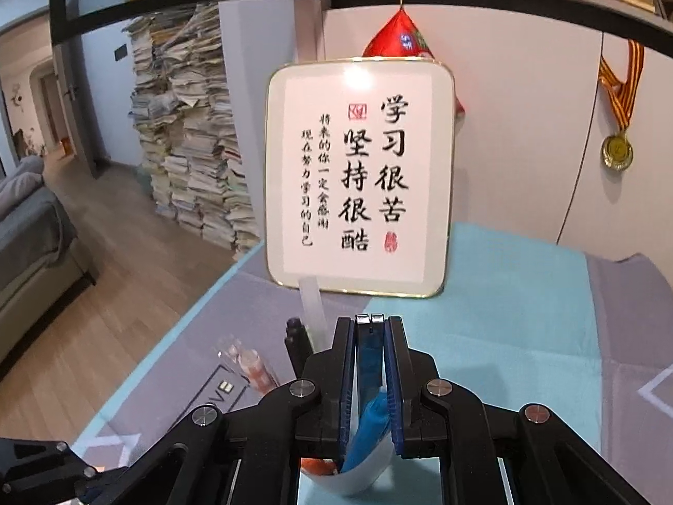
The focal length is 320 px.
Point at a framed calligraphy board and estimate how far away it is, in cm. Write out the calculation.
Position in the image: (360, 134)
Endpoints: (265, 170), (451, 178)
Apparent size = √((451 - 265)² + (178 - 170)²) = 186 px
Real size ≈ 19.1 cm
Depth = focal length · real size / apparent size = 320 · 19.1 / 186 = 32.9 cm
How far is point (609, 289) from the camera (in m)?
0.318
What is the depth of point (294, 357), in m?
0.148
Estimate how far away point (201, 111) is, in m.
0.894
